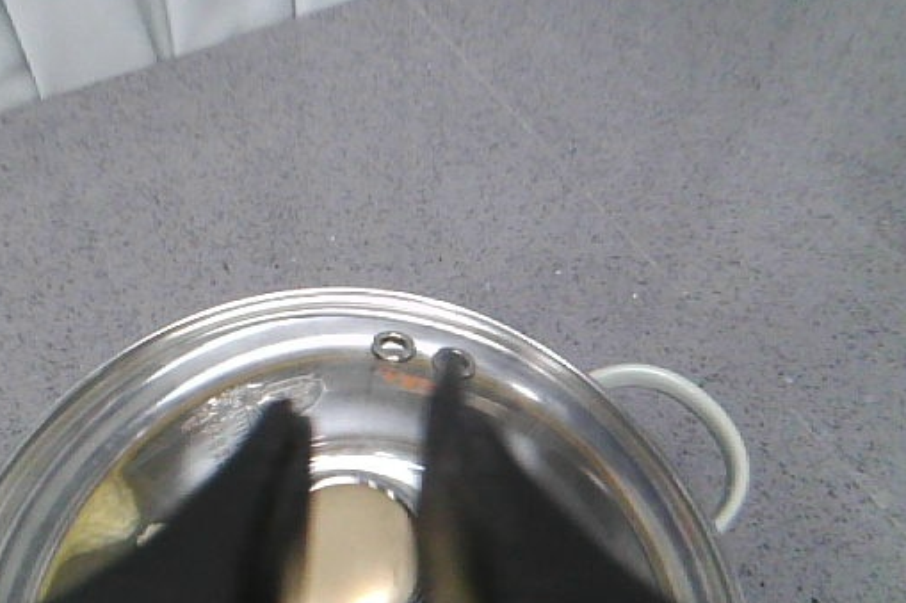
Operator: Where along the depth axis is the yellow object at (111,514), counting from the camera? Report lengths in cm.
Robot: 31.0
